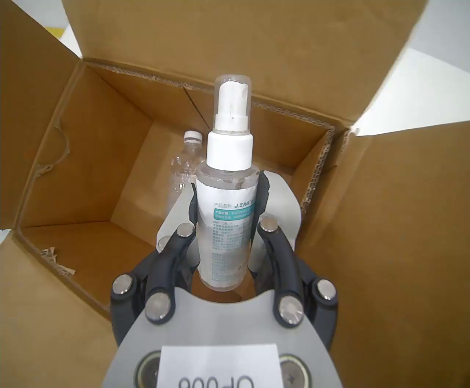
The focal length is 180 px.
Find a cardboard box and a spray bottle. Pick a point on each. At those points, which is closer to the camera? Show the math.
Cardboard box: pixel (92, 132), depth ≈ 24.9 cm
Spray bottle: pixel (227, 177), depth ≈ 9.1 cm
Compare the depths: 9.1 < 24.9
Closer: spray bottle
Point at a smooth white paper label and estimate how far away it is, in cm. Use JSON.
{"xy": [248, 365], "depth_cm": 4.3}
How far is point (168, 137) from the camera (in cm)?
33.5
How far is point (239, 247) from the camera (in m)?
0.109
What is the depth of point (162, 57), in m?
0.156
